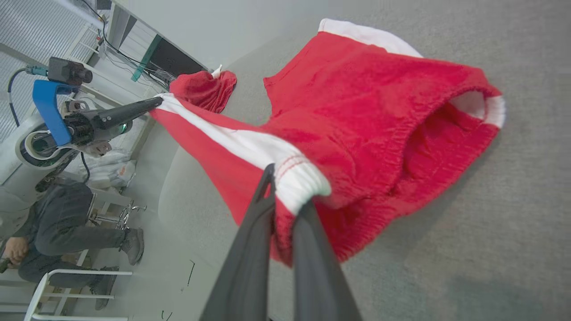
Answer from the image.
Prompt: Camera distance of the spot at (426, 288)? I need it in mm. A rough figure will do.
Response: 146

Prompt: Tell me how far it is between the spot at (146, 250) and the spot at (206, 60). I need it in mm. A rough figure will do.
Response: 1362

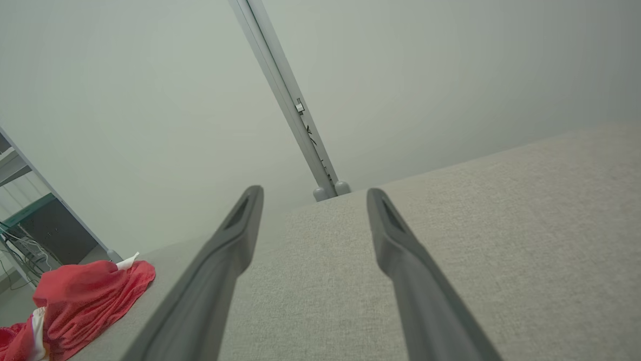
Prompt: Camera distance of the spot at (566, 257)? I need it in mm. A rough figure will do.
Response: 209

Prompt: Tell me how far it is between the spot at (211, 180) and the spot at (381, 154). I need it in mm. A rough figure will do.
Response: 522

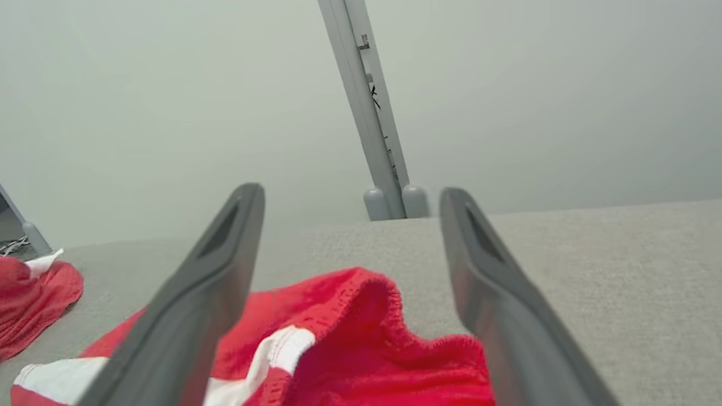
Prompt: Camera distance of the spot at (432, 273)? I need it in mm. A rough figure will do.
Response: 365

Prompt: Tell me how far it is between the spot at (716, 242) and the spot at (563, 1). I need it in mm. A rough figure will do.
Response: 355

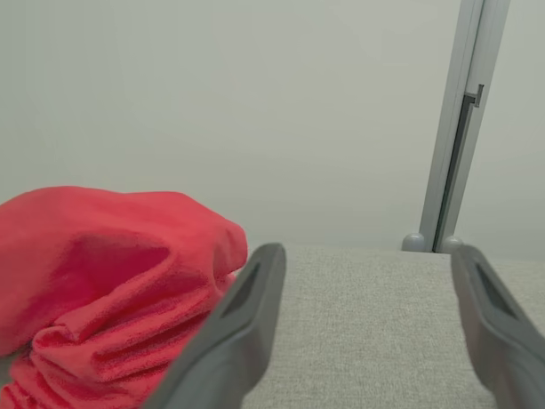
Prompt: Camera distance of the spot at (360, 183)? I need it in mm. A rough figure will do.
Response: 712

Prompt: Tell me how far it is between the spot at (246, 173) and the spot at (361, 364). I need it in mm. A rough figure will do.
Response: 497

